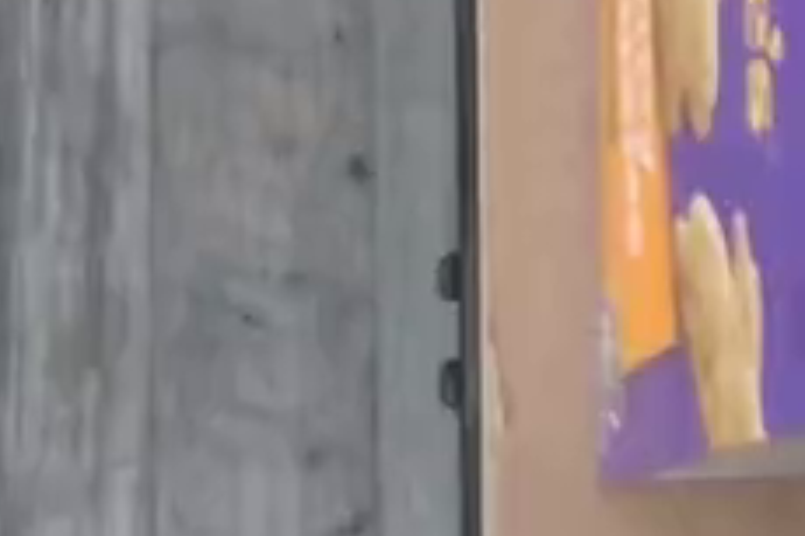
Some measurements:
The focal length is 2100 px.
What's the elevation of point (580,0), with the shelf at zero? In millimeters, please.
0

